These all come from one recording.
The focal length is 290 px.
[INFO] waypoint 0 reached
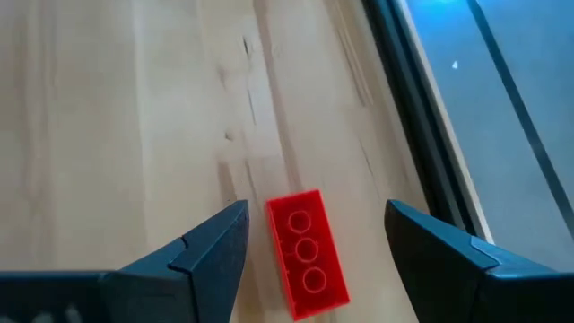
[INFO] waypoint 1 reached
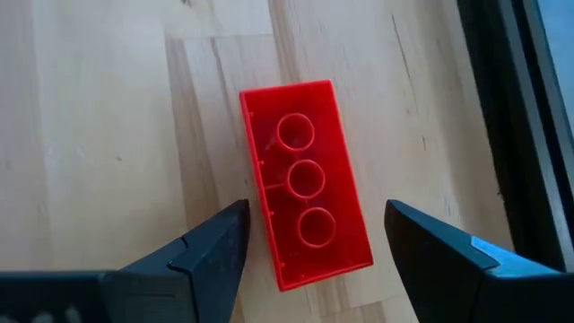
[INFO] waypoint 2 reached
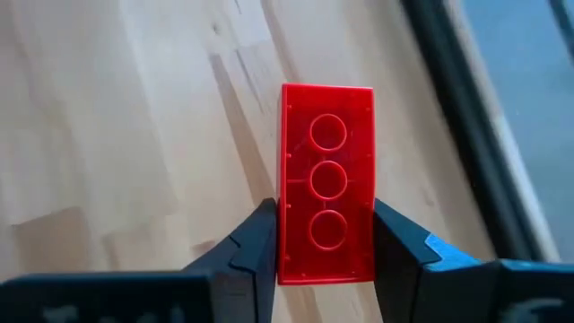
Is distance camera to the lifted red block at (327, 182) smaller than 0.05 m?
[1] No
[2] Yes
1
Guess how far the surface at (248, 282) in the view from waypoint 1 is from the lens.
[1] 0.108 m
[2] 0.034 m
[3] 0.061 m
1
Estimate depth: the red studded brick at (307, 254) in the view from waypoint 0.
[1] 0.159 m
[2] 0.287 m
1
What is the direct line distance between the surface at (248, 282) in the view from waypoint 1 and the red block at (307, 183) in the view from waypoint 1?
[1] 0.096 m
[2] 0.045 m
2
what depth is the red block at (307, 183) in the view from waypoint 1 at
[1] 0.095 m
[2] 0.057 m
1
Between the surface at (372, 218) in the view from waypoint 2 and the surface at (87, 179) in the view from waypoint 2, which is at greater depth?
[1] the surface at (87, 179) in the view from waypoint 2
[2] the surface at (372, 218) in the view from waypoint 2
1
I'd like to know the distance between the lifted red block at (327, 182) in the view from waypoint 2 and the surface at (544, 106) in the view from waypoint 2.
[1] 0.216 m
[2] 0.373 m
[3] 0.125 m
1
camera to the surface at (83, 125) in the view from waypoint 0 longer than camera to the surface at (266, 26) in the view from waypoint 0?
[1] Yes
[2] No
2
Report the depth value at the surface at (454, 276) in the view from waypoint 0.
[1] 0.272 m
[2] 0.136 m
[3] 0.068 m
3
